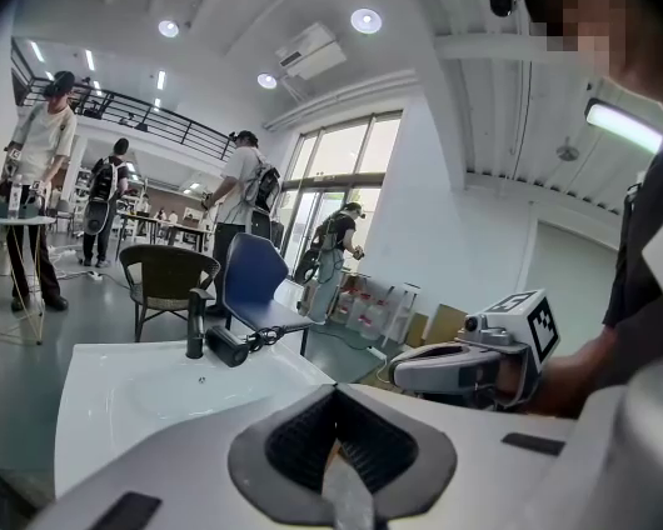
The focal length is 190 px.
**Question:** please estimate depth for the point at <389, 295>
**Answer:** Approximately 92.5 in.

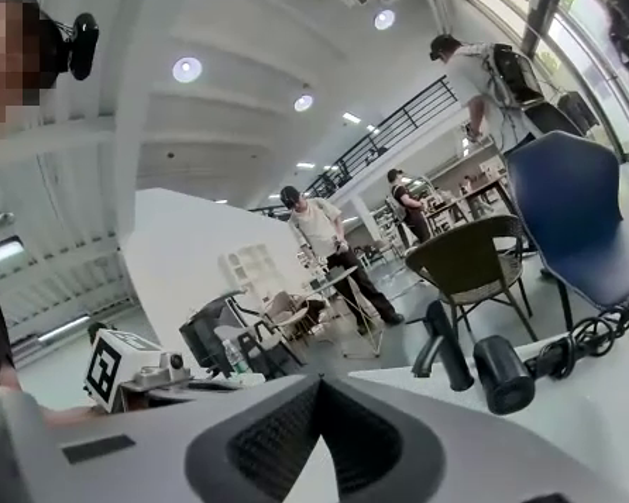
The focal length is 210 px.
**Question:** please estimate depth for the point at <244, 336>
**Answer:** Approximately 65.4 in.

